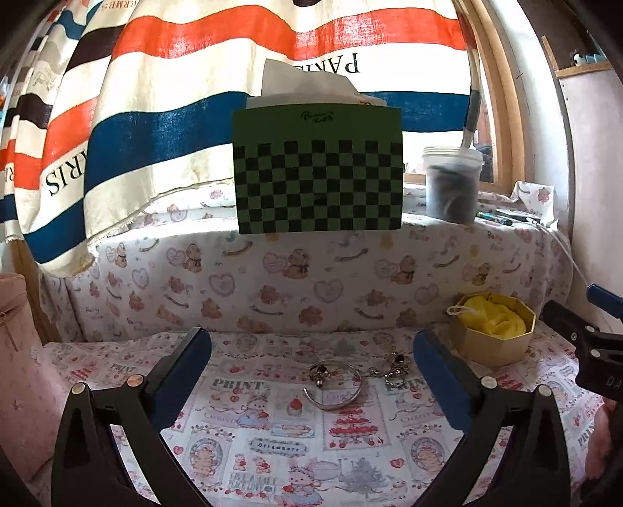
Question: Give me the direct distance from point (293,323) to point (146,284). [metres] Round it.
Answer: 0.22

Question: Figure out whether point (293,323) or point (197,428) is nearer the camera.
Answer: point (197,428)

Question: Taking 0.52 m as the threshold, is point (218,369) beyond it from the camera?
Answer: no

Question: I'd like the distance from the camera to point (146,229). [metres] Round it.
Answer: 0.29

Question: Judging from the image, how far is point (146,229) from point (114,328) (metres)? Round it.
Answer: 0.17

Question: Checking: how far is point (197,147) from point (197,428) (metres)? Round it.
Answer: 0.30

Question: Camera distance of point (197,147) (metres)? Round it.
Answer: 0.25

